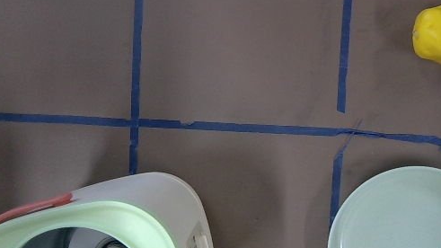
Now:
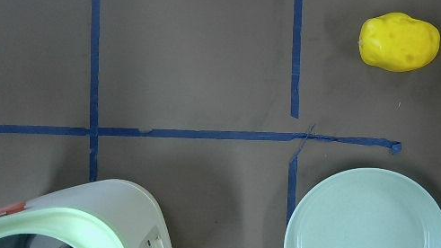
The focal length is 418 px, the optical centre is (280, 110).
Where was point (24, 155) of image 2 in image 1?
[64, 146]
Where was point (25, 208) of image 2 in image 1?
[71, 200]
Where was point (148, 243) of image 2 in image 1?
[194, 239]
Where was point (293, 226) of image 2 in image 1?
[337, 226]
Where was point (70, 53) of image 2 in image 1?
[112, 42]
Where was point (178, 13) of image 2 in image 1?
[222, 2]
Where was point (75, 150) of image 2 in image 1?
[116, 142]
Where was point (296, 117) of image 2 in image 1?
[343, 111]
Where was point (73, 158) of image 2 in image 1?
[113, 149]
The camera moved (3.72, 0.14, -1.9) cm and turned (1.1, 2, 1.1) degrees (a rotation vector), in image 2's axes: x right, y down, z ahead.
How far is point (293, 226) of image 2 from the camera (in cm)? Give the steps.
Same point in image 1: (337, 226)
Lens distortion: small
Corrected for the turn = (337, 226) rotated by (-1.1, -2, -1.1) degrees = (325, 233)
Shift in x = 325 − 293 = 32 px
Pixels from centre = 325 − 280 = 45 px
Depth = (focal length × move right − pixels from centre × move ahead) / shift = (418 × 3.72 − 45 × (-1.9)) / 32 = (1554.96 − (-85.5)) / 32 = 1640.46 / 32 = 51.3 cm
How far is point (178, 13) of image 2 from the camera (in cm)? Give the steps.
Same point in image 1: (222, 2)
Lens distortion: small
Corrected for the turn = (222, 2) rotated by (-1.1, -2, -1.1) degrees = (205, 11)
Shift in x = 205 − 178 = 27 px
Pixels from centre = 205 − 280 = -75 px
Depth = (focal length × move right − pixels from centre × move ahead) / shift = (418 × 3.72 − (-75) × (-1.9)) / 27 = (1554.96 − 142.5) / 27 = 1412.46 / 27 = 52.3 cm
